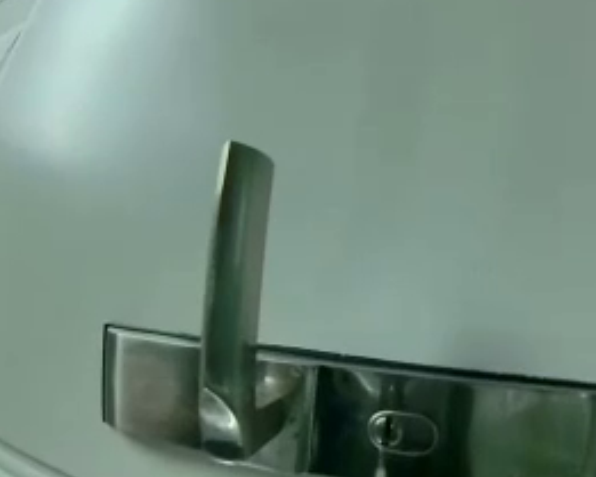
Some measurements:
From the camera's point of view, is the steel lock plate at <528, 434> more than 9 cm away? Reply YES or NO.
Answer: YES.
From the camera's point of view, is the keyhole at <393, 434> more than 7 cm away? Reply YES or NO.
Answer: YES.
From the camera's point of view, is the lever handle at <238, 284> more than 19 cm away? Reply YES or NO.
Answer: NO.
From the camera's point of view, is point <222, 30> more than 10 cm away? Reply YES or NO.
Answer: YES.
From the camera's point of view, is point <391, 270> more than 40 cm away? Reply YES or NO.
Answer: NO.
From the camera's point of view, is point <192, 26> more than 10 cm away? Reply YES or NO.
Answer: YES.
